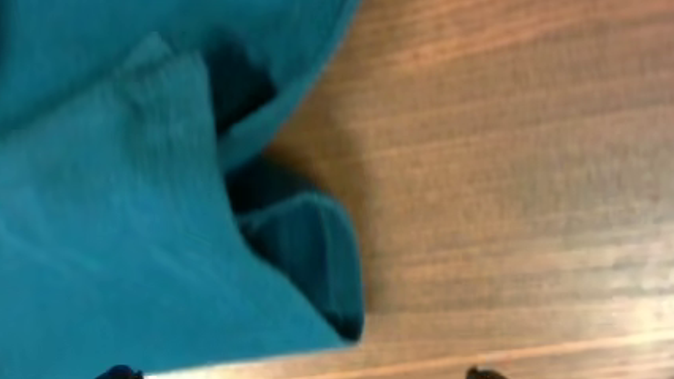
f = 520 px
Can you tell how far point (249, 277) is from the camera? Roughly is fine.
Approximately 18 centimeters

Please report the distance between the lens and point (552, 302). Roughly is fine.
Approximately 21 centimeters

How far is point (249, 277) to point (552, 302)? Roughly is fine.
Approximately 12 centimeters

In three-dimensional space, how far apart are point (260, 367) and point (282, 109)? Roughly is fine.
Approximately 12 centimeters

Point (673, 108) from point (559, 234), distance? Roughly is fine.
Approximately 6 centimeters

